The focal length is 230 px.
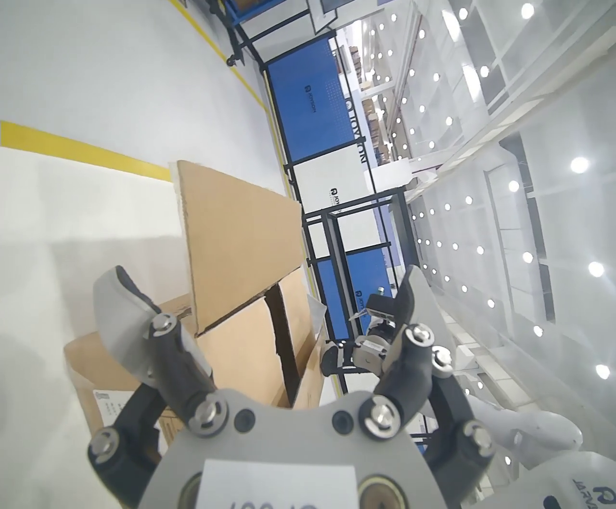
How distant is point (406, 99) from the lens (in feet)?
21.106

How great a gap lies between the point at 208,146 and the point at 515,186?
5630mm

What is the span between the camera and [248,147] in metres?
2.270

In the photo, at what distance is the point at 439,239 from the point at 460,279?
132.3 centimetres

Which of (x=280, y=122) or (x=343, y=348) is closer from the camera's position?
(x=343, y=348)

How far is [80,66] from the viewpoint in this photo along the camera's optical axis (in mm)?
937

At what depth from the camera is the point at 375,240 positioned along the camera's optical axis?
9.600 feet

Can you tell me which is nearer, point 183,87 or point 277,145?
point 183,87

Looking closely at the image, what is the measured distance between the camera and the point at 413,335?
0.081 m

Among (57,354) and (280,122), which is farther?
(280,122)

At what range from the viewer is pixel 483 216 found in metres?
5.218

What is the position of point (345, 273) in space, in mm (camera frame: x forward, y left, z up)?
(1224, -269, -76)

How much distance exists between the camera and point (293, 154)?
3121 millimetres

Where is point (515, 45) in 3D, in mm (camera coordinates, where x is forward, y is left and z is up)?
(3230, -3589, 3468)

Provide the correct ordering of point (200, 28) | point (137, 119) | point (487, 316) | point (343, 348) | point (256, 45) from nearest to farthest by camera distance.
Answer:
1. point (343, 348)
2. point (137, 119)
3. point (200, 28)
4. point (256, 45)
5. point (487, 316)

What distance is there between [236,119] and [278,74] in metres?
1.532

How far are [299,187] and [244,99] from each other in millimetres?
1201

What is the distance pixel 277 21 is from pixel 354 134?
5.131 ft

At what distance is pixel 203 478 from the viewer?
4.7cm

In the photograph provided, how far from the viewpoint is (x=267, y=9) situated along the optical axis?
2.295 meters

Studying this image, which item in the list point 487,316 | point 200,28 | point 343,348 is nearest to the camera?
point 343,348

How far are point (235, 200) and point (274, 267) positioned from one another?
4.34 inches

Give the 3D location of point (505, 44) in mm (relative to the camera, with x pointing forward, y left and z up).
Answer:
(3421, -3587, 3641)
